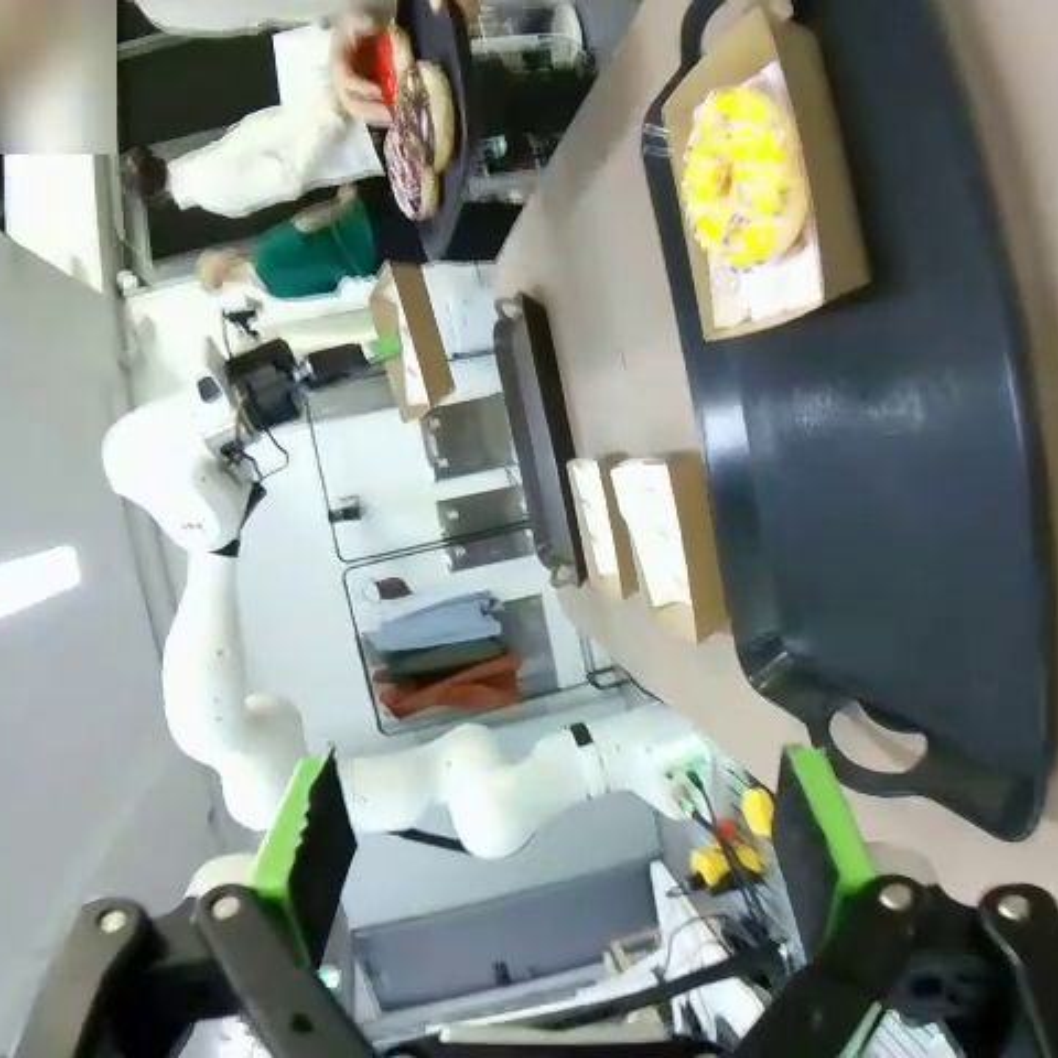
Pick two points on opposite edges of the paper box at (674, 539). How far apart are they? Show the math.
Actual size ≈ 14.9 cm
Edge pixels: (654, 458), (699, 640)
Apparent size = √((699 − 654)² + (640 − 458)²) = 187 px
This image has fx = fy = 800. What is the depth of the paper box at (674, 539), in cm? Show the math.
Depth = focal length × actual size ÷ apparent size = 800 × 14.9 ÷ 187 = 63.7 cm
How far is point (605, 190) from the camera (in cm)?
66.0
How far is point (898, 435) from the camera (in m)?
0.34
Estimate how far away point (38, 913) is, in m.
2.10
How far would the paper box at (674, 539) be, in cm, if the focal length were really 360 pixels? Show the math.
Depth = focal length × actual size ÷ apparent size = 360 × 14.9 ÷ 187 = 28.7 cm
